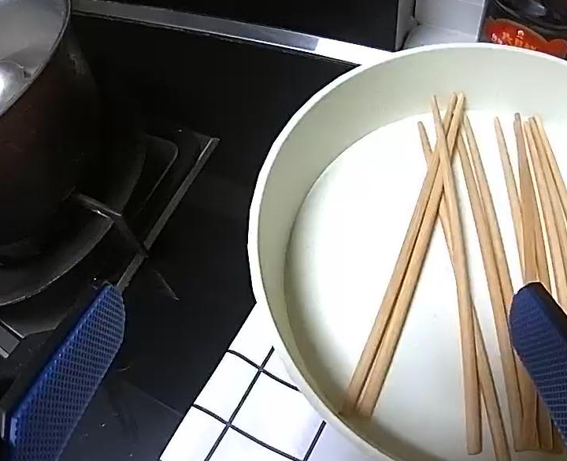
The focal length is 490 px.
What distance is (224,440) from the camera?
0.826 feet

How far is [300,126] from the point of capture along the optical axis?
11.08 inches

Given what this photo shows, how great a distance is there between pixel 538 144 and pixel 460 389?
0.188 metres

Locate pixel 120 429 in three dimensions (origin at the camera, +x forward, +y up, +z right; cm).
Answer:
(27.2, -12.6, -10.1)

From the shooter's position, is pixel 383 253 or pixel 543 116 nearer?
pixel 383 253

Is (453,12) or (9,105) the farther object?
(453,12)

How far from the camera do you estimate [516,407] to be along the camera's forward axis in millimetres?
229

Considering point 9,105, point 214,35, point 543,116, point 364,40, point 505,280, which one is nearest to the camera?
point 9,105

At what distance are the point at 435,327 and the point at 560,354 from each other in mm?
187

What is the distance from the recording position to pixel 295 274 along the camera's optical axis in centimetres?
29.0

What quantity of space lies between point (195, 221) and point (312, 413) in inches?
6.31

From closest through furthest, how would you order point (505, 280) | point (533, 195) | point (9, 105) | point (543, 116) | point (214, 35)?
point (9, 105) < point (505, 280) < point (533, 195) < point (543, 116) < point (214, 35)

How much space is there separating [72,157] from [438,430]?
265mm

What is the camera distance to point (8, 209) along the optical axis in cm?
25.4

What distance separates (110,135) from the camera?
1.100ft

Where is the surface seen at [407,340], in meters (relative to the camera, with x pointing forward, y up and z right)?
(0.262, -0.063, 0.068)

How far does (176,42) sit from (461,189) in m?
0.327

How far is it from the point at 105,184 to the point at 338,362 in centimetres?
18.6

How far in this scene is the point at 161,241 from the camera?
343mm

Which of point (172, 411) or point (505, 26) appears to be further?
point (505, 26)

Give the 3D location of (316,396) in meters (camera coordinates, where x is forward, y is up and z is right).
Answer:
(0.197, -0.071, 0.013)

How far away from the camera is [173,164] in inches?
14.68

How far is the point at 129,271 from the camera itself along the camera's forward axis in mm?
329
